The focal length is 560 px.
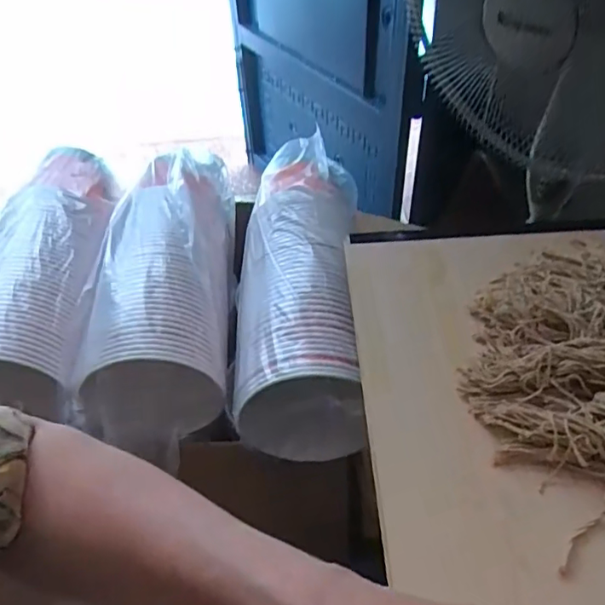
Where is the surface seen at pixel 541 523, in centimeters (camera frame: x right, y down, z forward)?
(17.9, 16.6, 42.1)

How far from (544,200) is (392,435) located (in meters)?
0.675

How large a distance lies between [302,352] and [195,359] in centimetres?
12.9

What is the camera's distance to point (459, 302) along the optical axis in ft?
1.880

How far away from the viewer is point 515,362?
50.2 centimetres

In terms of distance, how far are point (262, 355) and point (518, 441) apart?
10.76 inches

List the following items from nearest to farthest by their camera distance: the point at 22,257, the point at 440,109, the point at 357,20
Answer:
the point at 22,257 < the point at 440,109 < the point at 357,20

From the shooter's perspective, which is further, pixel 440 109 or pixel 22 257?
pixel 440 109

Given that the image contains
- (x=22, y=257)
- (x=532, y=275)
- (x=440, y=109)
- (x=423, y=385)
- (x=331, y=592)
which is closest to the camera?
(x=331, y=592)

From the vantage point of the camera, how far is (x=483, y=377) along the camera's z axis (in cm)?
50.0

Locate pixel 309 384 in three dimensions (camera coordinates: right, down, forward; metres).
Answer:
(0.008, 0.089, 0.604)

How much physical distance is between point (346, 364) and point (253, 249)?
23.9 centimetres

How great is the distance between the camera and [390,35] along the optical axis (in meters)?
1.186

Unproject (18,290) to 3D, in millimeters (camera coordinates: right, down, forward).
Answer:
(-341, -15, 673)

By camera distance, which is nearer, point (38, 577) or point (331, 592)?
point (331, 592)

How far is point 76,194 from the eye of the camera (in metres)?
0.816

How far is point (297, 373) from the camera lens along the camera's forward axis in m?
0.561

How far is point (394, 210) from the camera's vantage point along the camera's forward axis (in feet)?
4.764

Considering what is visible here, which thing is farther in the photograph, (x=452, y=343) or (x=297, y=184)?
(x=297, y=184)

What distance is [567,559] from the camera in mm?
399

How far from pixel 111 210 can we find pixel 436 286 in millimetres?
512

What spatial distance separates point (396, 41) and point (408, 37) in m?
0.118

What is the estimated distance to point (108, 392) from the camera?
0.624 m
